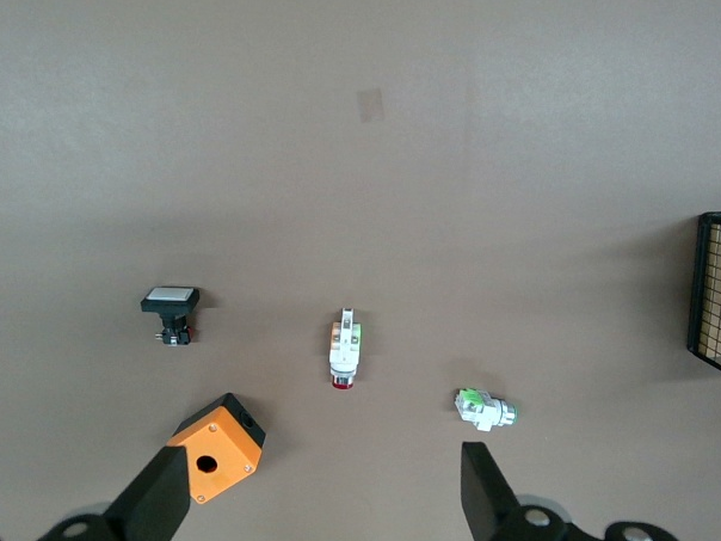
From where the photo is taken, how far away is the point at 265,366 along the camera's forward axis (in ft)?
1.69

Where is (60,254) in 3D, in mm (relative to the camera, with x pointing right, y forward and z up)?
(-313, 477, 16)

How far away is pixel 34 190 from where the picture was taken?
0.46 metres

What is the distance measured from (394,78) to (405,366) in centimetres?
30.0

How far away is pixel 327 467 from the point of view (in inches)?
21.58

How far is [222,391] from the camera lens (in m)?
0.52

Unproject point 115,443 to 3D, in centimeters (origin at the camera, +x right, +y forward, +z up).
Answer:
(-28.9, 53.4, -20.4)

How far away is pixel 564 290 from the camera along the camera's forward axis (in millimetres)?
499

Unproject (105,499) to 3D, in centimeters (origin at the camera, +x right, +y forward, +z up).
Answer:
(-31.2, 55.3, -28.0)

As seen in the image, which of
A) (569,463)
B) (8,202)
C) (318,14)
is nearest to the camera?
(318,14)

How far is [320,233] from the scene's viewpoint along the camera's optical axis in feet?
1.57

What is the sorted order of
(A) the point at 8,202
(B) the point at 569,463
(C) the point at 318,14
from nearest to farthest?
(C) the point at 318,14, (A) the point at 8,202, (B) the point at 569,463

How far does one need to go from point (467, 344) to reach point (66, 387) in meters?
0.46

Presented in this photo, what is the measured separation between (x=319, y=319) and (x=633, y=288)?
0.34 metres

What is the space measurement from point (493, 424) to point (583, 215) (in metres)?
0.24

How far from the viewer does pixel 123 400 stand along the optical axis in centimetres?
52.0

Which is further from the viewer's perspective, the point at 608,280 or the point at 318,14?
the point at 608,280

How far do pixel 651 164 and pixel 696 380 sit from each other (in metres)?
0.26

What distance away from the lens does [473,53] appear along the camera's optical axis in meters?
0.44

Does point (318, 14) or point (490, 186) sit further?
point (490, 186)

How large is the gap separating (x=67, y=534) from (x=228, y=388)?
435 millimetres

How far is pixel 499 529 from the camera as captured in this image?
0.339ft
